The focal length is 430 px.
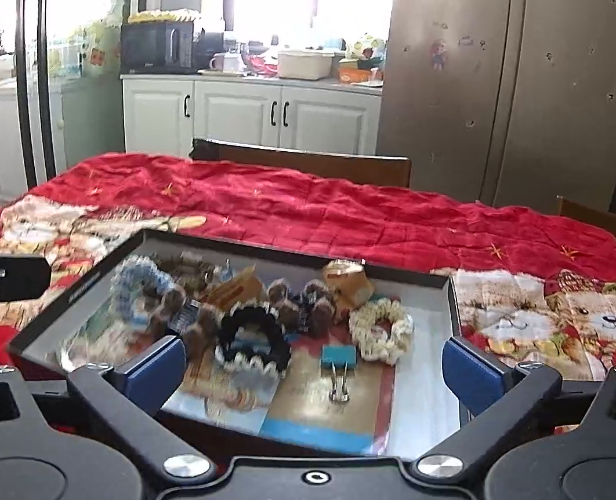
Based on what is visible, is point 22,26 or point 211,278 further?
point 22,26

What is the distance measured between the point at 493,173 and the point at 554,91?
368 mm

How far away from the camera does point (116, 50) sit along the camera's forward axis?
2.068m

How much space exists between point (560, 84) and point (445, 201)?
0.970m

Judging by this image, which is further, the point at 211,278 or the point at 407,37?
the point at 407,37

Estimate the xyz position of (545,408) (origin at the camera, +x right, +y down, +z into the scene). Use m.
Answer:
(0.047, 0.032, 0.073)

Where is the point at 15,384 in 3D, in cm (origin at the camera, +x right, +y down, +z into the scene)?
(-5.9, 2.8, 7.0)

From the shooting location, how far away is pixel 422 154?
144.7cm

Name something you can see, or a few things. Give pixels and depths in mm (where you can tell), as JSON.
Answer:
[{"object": "shallow black tray", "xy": [455, 329]}, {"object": "red blanket", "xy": [376, 225], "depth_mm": 560}]

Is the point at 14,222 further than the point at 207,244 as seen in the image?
Yes

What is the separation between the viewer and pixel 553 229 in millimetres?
586

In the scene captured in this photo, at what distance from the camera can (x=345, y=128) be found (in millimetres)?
1836

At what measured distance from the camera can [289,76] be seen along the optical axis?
1.896 m

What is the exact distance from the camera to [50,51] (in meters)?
1.633

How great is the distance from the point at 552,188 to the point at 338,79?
3.614ft

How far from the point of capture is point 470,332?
377 mm

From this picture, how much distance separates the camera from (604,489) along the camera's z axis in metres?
0.043

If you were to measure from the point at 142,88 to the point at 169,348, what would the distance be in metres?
2.226
